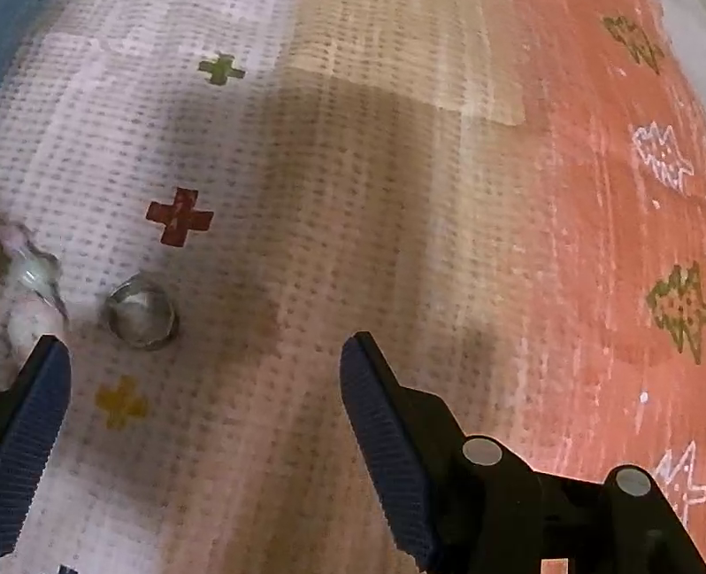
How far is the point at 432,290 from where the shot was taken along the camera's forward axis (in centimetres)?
16.5

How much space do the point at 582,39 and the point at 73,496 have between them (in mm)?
268

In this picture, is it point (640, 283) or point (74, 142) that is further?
point (640, 283)

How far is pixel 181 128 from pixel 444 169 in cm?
8.9

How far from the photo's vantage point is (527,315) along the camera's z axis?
0.555ft

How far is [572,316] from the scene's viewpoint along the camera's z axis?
0.173 meters

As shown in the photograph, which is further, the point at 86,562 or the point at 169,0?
the point at 169,0

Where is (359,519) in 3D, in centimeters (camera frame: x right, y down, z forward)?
(0.5, 6.3, 13.9)

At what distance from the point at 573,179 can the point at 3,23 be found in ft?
0.769

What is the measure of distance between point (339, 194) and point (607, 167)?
112 millimetres

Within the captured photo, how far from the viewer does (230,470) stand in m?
0.136

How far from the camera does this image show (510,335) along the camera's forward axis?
0.545 feet

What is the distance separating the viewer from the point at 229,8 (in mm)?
187

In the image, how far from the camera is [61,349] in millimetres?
102

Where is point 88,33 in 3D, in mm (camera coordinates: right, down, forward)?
(-98, -97, 173)

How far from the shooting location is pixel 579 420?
0.163 meters

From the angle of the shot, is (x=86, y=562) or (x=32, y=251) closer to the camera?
(x=86, y=562)
